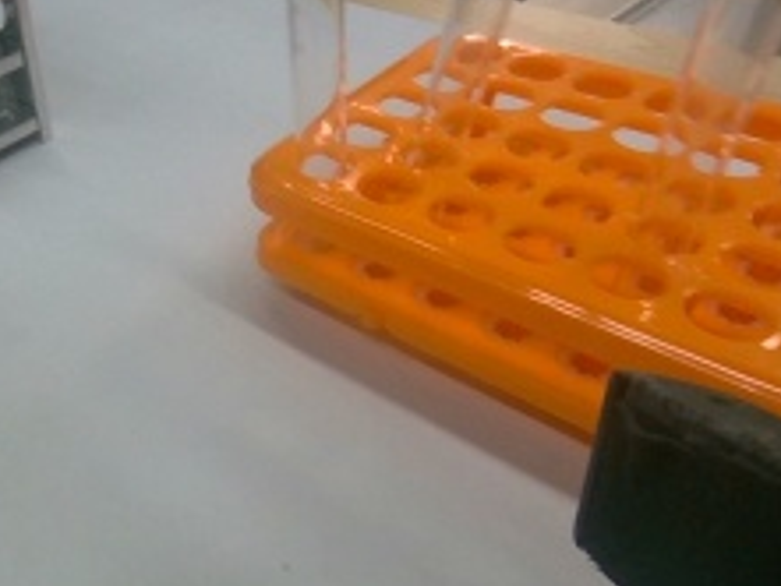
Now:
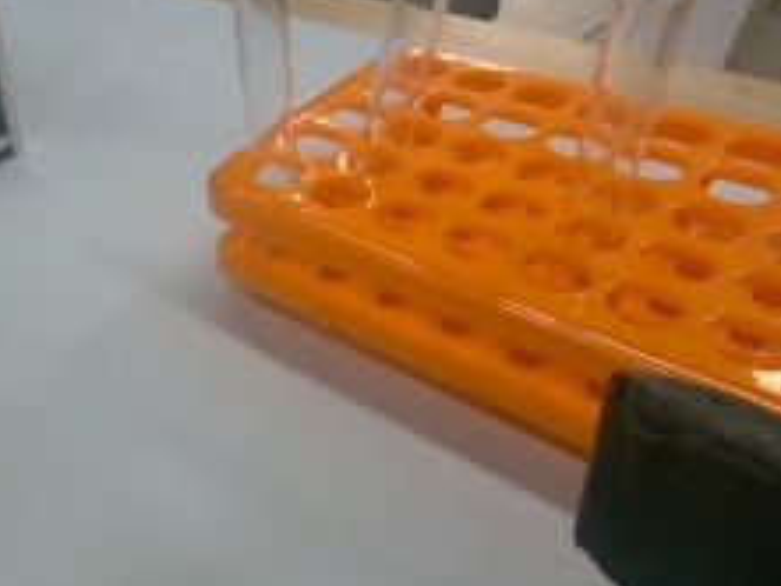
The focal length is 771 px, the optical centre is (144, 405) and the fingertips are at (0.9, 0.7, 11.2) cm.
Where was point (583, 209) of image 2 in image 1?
[656, 208]
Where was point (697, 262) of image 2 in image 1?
[778, 267]
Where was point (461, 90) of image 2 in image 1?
[519, 78]
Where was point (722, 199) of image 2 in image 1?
out of view
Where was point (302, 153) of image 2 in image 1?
[350, 143]
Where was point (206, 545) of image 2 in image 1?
[243, 556]
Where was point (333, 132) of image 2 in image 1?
[383, 121]
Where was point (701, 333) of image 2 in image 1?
out of view
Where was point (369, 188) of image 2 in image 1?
[420, 182]
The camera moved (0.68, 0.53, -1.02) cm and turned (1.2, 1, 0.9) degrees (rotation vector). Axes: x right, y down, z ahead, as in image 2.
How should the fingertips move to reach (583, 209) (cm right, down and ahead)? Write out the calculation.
Match in image 1: (656, 208)
Lens distortion: small
Corrected for the turn = (656, 208) rotated by (-1.2, -1, -0.9) degrees = (631, 219)
Shift in x = 631 - 583 = 48 px
Pixels from centre = 631 - 144 = 487 px
Depth = (focal length * move right - pixels from centre * move ahead) / shift = (771 * 0.68 - 487 * (-1.02)) / 48 = (524.28 - (-496.74)) / 48 = 1021.02 / 48 = 21.3 cm
Right of the camera = (x - centre x) * depth / focal length = (583 - 144) * 21.3 / 771 = 12.1 cm
Down from the camera = (y - centre y) * depth / focal length = (209 - 405) * 21.3 / 771 = -5.4 cm
Offset = (right, down, depth) - fingertips = (12.1, -5.4, 21.3) - (0.9, 0.7, 11.2) = (11.2, -6.1, 10.1) cm
Would closing now pinch that exact spot? no
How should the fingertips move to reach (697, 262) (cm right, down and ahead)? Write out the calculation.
Match in image 1: (778, 267)
Lens distortion: small
Corrected for the turn = (778, 267) rotated by (-1.2, -1, -0.9) degrees = (751, 276)
Shift in x = 751 - 697 = 54 px
Pixels from centre = 751 - 144 = 607 px
Depth = (focal length * move right - pixels from centre * move ahead) / shift = (771 * 0.68 - 607 * (-1.02)) / 54 = (524.28 - (-619.14)) / 54 = 1143.42 / 54 = 21.2 cm
Right of the camera ≈ 15.4 cm
Down from the camera ≈ -3.9 cm
Offset = (right, down, depth) - fingertips = (15.4, -3.9, 21.2) - (0.9, 0.7, 11.2) = (14.5, -4.6, 10.0) cm
Would closing now pinch that exact spot? no
